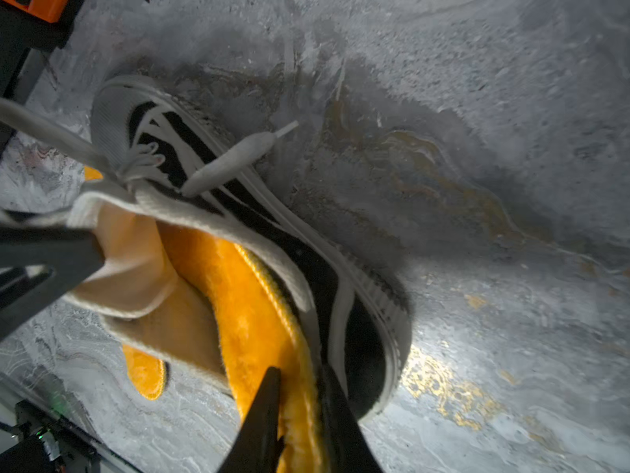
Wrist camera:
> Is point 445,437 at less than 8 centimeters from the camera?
No
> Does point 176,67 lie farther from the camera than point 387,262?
Yes
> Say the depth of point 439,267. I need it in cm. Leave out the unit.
15.3
